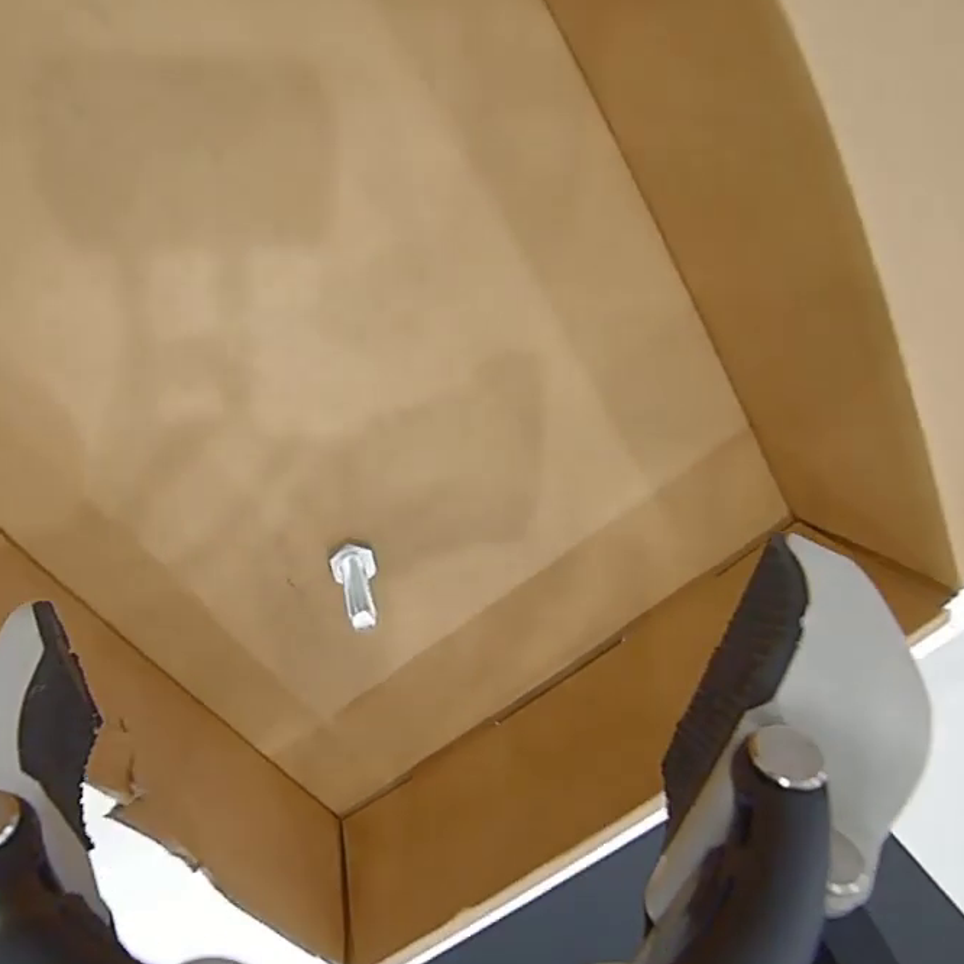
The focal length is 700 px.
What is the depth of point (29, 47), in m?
0.154
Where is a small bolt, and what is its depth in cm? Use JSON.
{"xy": [356, 591], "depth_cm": 21.9}
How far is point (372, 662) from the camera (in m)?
0.242
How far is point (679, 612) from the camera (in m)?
0.242
